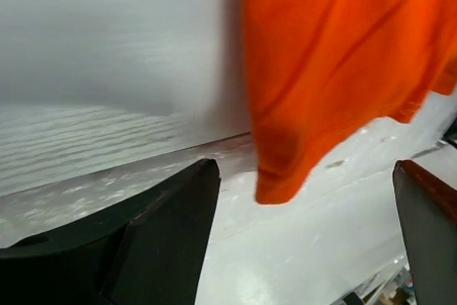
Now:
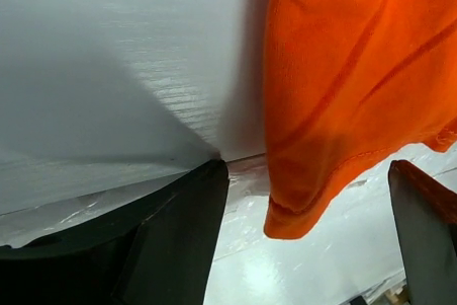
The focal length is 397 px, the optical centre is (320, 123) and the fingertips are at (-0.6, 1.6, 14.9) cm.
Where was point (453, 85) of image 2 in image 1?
[407, 58]
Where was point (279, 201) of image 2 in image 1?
[265, 167]
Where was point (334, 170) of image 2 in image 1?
[311, 141]
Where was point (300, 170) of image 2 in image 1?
[281, 137]
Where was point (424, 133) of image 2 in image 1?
[387, 104]
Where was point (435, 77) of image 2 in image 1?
[390, 51]
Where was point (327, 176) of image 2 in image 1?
[305, 145]
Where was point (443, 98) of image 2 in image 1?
[400, 71]
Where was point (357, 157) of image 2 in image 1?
[330, 129]
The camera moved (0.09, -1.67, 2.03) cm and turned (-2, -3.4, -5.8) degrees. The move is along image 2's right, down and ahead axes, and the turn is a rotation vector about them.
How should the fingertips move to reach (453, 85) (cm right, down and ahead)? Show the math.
In image 1: (407, 58)
Lens distortion: small
With the camera's turn undone = (407, 58) rotated by (2, 3.4, 5.8) degrees = (440, 53)
Parallax in y = 53 - 85 = -32 px
Pixels from centre = 53 - 123 = -70 px
Depth = (focal length * move down - pixels from centre * move ahead) / parallax = (397 * (-1.67) - (-70) * 2.03) / (-32) = (-662.99 - (-142.1)) / (-32) = -520.89 / (-32) = 16.3 cm
Right of the camera = (x - centre x) * depth / focal length = (453 - 320) * 16.3 / 397 = 5.5 cm
Down from the camera = (y - centre y) * depth / focal length = (85 - 123) * 16.3 / 397 = -1.6 cm
From the fingertips = (right, down, depth) - fingertips = (5.5, -1.6, 16.3) - (-0.6, 1.6, 14.9) = (6.1, -3.2, 1.4) cm
Would the fingertips close on that exact spot? no
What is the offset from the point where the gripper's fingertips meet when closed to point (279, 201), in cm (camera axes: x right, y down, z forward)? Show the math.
In image 1: (265, 167)
Lens distortion: small
With the camera's turn undone = (265, 167) rotated by (2, 3.4, 5.8) degrees = (286, 148)
Parallax in y = 148 - 201 = -53 px
Pixels from centre = 148 - 123 = 25 px
Depth = (focal length * move down - pixels from centre * move ahead) / parallax = (397 * (-1.67) - 25 * 2.03) / (-53) = (-662.99 - 50.75) / (-53) = -713.74 / (-53) = 13.5 cm
Right of the camera = (x - centre x) * depth / focal length = (279 - 320) * 13.5 / 397 = -1.4 cm
Down from the camera = (y - centre y) * depth / focal length = (201 - 123) * 13.5 / 397 = 2.7 cm
From the fingertips = (right, down, depth) - fingertips = (-1.4, 2.7, 13.5) - (-0.6, 1.6, 14.9) = (-0.8, 1.1, -1.4) cm
Would the fingertips close on that exact spot? yes
